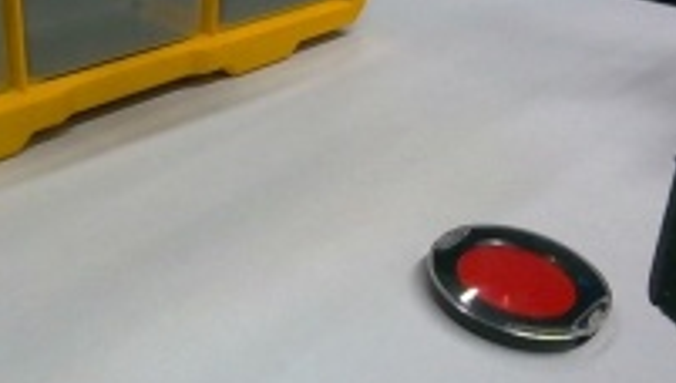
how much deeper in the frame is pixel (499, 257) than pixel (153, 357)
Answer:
5.7 cm.
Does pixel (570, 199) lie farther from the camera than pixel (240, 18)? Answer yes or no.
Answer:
No.
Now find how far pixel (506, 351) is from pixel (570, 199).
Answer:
11.4 cm.
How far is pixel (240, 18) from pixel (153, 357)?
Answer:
24.5 cm.
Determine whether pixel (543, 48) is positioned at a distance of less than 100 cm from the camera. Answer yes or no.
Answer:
Yes.
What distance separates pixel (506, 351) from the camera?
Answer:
25.3 cm.
